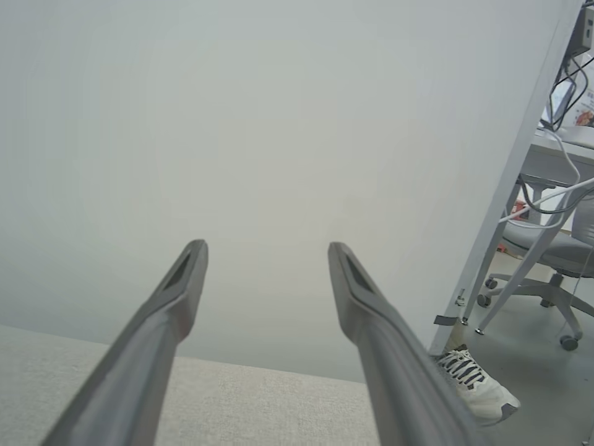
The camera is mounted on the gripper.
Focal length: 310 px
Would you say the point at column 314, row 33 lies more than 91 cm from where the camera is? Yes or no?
No.
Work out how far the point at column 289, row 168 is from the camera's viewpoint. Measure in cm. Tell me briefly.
It's roughly 52.1 cm from the lens.
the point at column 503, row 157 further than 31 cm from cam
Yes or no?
Yes.
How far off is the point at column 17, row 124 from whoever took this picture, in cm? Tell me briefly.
Close to 43.0 cm.
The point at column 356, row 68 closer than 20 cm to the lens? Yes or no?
No.
